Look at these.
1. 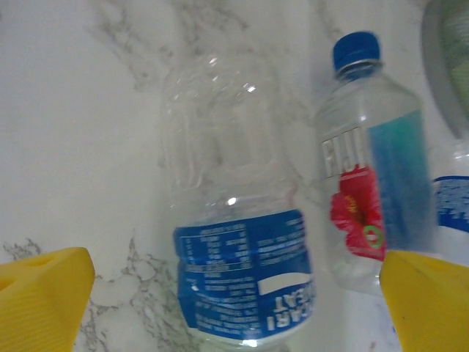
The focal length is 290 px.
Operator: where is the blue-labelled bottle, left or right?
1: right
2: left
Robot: 1
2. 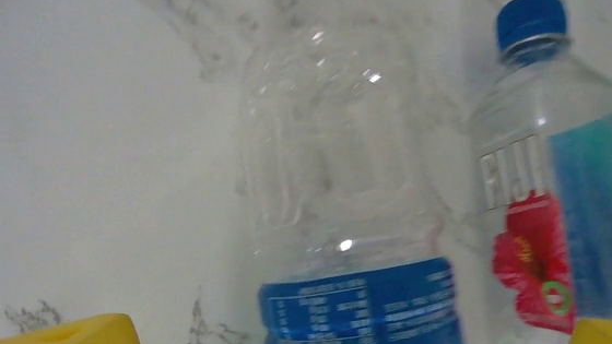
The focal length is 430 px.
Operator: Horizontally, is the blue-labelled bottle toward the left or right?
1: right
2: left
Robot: 1
